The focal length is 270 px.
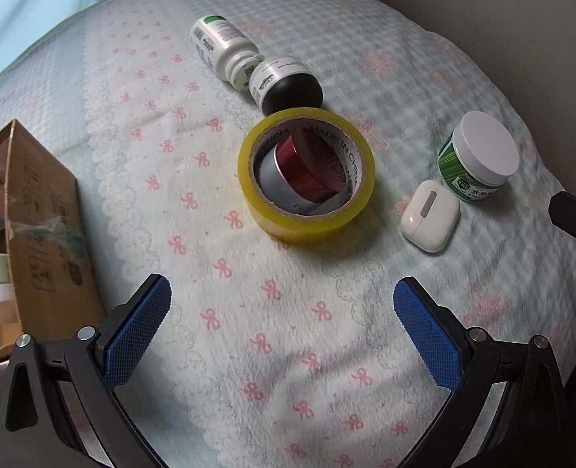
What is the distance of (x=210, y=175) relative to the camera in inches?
8.00

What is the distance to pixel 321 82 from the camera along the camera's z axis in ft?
0.758

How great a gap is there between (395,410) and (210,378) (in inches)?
5.30

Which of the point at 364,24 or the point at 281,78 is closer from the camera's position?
the point at 281,78

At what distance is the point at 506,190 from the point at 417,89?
0.483 feet

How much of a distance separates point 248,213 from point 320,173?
0.065 metres

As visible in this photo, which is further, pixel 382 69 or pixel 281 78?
pixel 382 69

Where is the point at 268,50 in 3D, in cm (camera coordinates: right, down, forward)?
(-2.1, -20.1, 24.2)

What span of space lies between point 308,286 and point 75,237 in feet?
0.620

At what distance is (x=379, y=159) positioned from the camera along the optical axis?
213mm

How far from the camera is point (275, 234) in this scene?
0.603ft

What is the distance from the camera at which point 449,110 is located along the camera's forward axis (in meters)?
0.229

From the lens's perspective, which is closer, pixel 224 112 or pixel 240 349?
pixel 240 349

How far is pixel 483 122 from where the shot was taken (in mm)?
170

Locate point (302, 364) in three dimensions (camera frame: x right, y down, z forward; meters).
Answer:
(0.010, 0.090, 0.167)

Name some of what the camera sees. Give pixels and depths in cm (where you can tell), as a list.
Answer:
- white earbud case [430,215]: 18.3 cm
- open cardboard box [42,231]
- white bottle [223,44]: 19.1 cm
- white lid [479,156]: 16.1 cm
- yellow tape roll [307,177]: 15.8 cm
- black-capped jar [286,85]: 17.7 cm

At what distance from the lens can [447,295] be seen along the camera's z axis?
6.89 inches

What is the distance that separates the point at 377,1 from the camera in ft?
1.036
